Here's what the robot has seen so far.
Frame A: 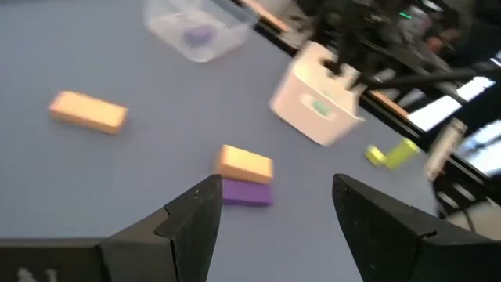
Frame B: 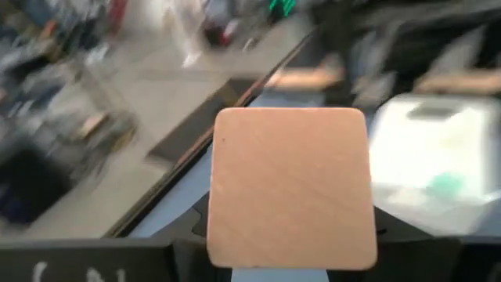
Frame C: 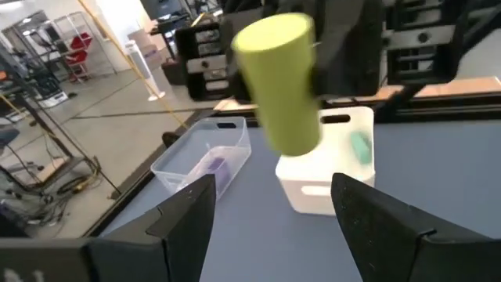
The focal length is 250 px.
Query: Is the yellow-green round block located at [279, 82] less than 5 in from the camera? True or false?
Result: true
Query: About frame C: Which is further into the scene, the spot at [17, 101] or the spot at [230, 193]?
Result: the spot at [17, 101]
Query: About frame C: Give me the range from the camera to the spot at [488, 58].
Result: roughly 23.0 in
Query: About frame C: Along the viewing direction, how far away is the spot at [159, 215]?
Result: roughly 2.7 in
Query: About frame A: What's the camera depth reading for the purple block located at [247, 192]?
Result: roughly 11.1 in
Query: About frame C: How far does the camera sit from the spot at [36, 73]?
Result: roughly 186.9 in
